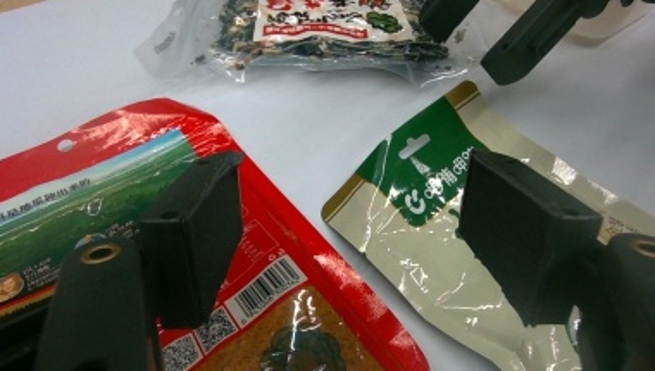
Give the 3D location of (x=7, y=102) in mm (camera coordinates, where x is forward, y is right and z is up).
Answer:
(235, -202, 52)

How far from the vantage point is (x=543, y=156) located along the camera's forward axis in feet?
0.732

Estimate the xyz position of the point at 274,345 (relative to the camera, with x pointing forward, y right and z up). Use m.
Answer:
(0.129, -0.018, -0.056)

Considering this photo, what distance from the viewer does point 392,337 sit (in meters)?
0.141

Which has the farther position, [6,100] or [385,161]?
[6,100]

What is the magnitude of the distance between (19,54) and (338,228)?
26.9 cm

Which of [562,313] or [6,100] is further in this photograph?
[6,100]

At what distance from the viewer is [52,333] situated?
5.4 cm

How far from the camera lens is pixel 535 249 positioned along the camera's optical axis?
7.8cm

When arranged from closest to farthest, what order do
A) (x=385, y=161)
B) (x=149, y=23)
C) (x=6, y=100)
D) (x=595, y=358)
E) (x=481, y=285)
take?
(x=595, y=358) → (x=481, y=285) → (x=385, y=161) → (x=6, y=100) → (x=149, y=23)

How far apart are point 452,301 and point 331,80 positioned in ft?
0.564

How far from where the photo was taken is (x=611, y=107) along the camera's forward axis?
0.877ft

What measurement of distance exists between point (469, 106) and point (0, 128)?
27.8cm

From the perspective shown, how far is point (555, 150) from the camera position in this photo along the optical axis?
9.27 inches

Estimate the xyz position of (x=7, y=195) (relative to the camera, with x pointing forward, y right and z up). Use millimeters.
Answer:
(180, -156, -5)

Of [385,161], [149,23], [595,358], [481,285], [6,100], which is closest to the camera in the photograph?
[595,358]

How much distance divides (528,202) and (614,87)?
28.2cm

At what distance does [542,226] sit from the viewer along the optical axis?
76mm

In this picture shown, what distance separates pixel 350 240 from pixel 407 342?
5.3 cm

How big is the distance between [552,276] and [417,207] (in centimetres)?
11.2

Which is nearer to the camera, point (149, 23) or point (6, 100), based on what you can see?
point (6, 100)

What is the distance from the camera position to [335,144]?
0.746 ft

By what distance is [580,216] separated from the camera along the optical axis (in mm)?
72
